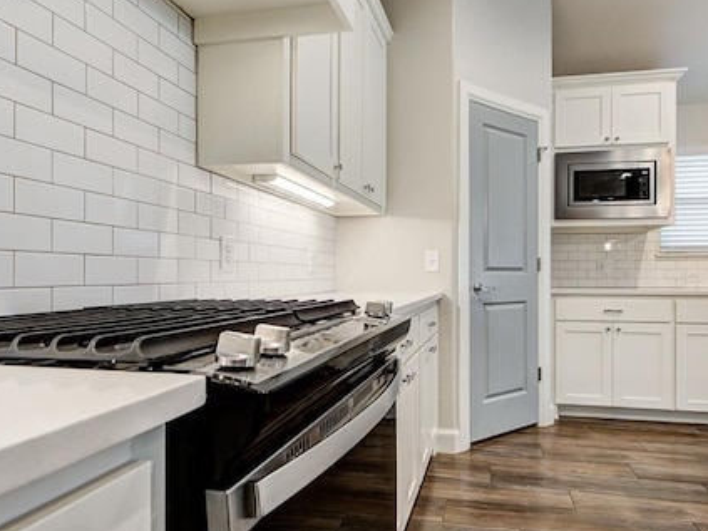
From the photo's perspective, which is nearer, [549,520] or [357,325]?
[357,325]

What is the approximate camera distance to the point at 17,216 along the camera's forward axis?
1134mm

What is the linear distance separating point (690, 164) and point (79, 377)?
449cm

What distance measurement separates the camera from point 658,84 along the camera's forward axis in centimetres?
333

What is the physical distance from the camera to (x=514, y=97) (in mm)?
2996

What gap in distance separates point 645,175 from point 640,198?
165 millimetres

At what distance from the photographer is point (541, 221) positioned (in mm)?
3045

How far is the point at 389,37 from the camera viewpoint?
2826mm

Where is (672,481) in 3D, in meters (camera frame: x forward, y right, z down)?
(2.17, 1.51, 1.03)

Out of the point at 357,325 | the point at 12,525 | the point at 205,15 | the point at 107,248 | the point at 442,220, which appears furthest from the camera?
the point at 442,220

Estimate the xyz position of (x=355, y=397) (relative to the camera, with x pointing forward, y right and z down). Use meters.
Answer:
(0.90, 0.01, 0.24)

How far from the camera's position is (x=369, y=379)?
99 cm

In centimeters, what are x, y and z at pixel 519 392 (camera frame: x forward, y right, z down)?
(297, 103, 79)

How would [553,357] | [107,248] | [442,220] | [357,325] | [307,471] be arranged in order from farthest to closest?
[553,357] → [442,220] → [107,248] → [357,325] → [307,471]

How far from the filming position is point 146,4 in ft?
4.92

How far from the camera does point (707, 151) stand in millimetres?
3706

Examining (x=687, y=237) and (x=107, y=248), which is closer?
(x=107, y=248)

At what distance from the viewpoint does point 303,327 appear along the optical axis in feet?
3.23

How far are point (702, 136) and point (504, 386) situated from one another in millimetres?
2717

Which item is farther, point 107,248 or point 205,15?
point 205,15

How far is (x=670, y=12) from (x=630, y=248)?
1680mm

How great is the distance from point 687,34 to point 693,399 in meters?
2.55

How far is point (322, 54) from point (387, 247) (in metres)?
1.22
